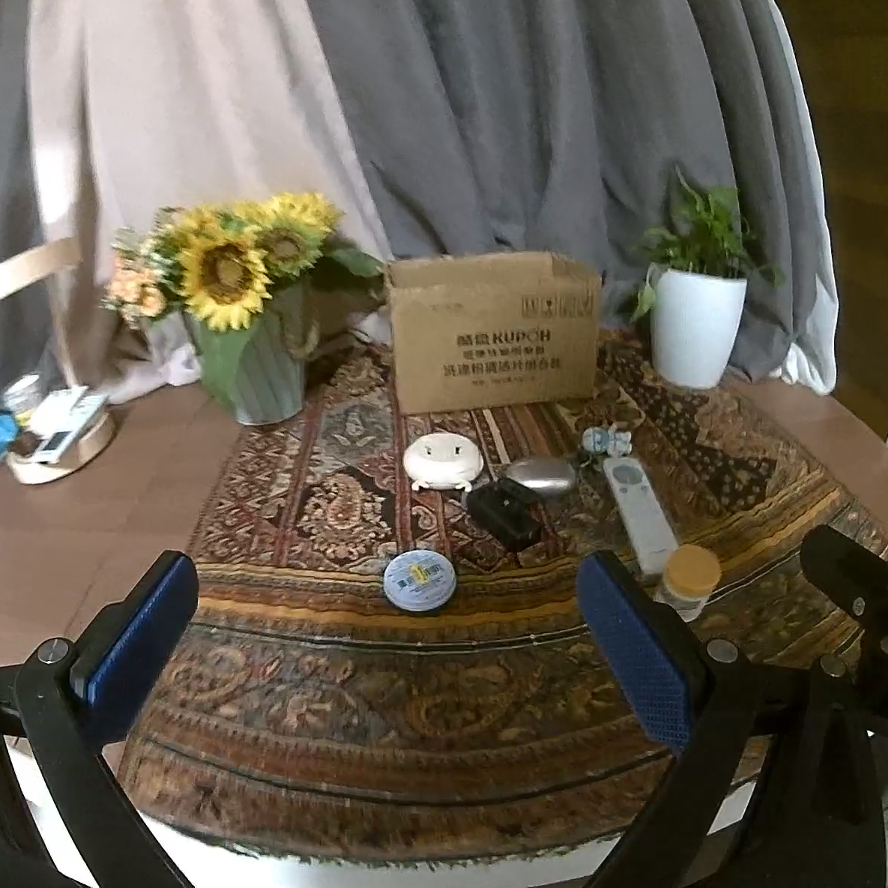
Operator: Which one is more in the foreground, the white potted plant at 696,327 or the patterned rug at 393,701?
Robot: patterned rug
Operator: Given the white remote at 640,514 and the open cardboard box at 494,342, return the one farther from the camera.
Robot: open cardboard box
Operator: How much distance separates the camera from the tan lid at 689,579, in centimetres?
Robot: 23.4
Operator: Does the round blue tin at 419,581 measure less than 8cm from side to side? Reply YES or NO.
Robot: YES.
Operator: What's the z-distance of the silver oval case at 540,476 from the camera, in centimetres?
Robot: 36.6
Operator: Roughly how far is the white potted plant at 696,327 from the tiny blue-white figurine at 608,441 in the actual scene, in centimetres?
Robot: 22.2
